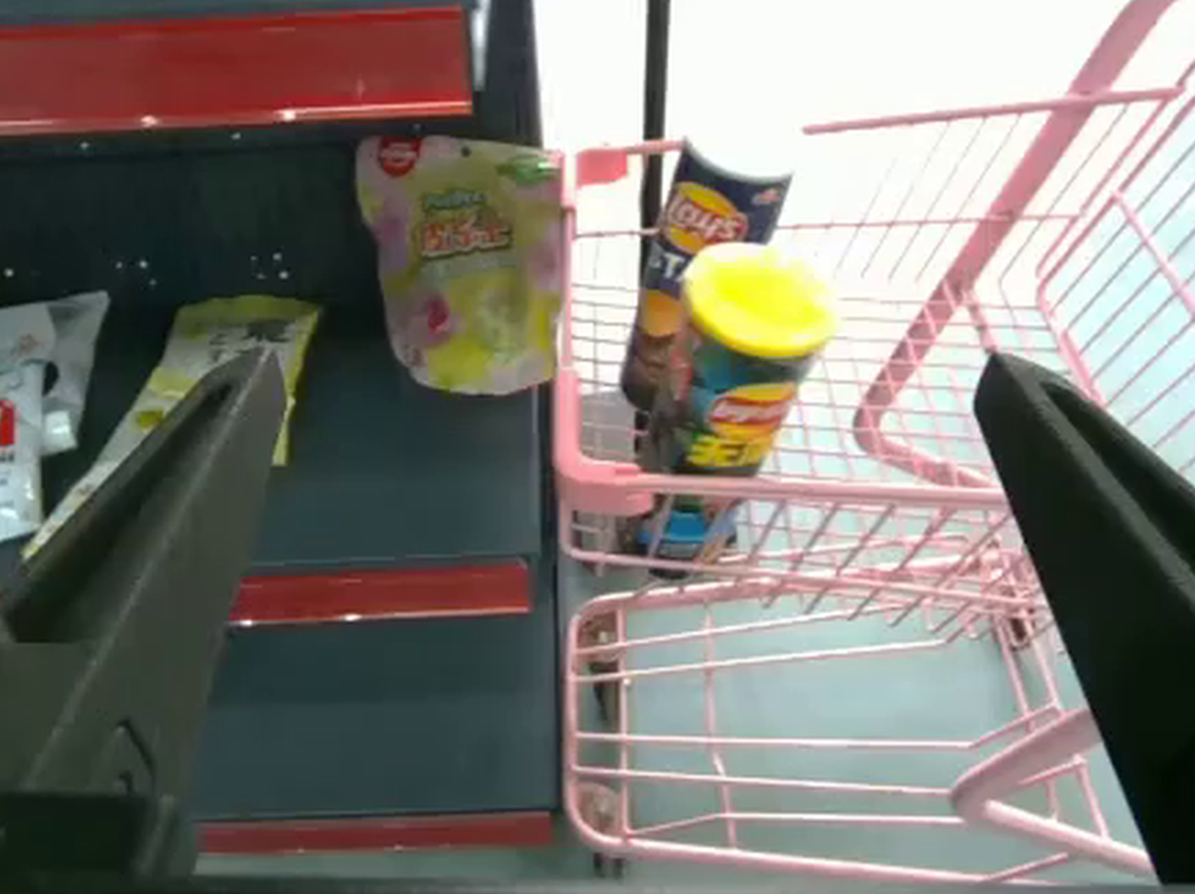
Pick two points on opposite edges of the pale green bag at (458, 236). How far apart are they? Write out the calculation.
Real span: about 20.2 cm
Opposite edges: (458, 139), (458, 393)
Span in pixels = 393 - 139 = 254 px
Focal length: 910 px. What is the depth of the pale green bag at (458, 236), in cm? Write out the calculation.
Distance from the camera = focal length * real span / span in pixels = 910 * 20.2 / 254 = 72.4 cm
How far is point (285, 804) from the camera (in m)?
0.936
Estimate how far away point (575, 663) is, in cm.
102.1
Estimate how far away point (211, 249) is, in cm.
80.4
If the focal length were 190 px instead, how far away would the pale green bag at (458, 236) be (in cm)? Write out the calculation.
Distance from the camera = focal length * real span / span in pixels = 190 * 20.2 / 254 = 15.1 cm
